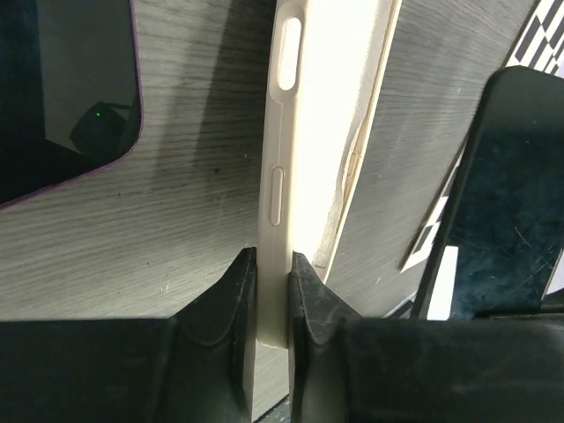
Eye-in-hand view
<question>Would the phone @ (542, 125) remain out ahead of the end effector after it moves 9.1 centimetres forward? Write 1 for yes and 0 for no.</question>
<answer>0</answer>
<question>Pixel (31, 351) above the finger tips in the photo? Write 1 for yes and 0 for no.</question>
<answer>0</answer>
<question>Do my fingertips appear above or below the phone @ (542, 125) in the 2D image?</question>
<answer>below</answer>
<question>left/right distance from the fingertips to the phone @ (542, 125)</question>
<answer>12.5 centimetres to the right</answer>
